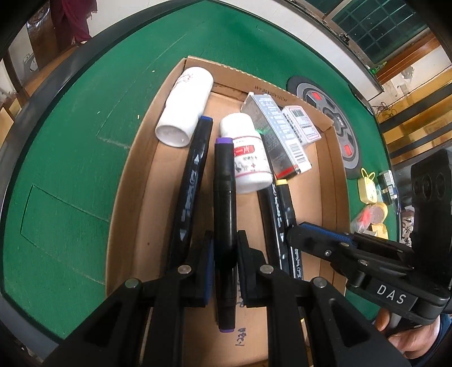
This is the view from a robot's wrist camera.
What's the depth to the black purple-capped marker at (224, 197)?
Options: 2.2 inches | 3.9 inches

3.9 inches

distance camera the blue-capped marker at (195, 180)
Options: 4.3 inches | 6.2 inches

4.3 inches

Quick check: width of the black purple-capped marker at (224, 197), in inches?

0.5 inches.

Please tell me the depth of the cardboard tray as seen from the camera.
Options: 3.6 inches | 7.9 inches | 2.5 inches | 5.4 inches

3.6 inches

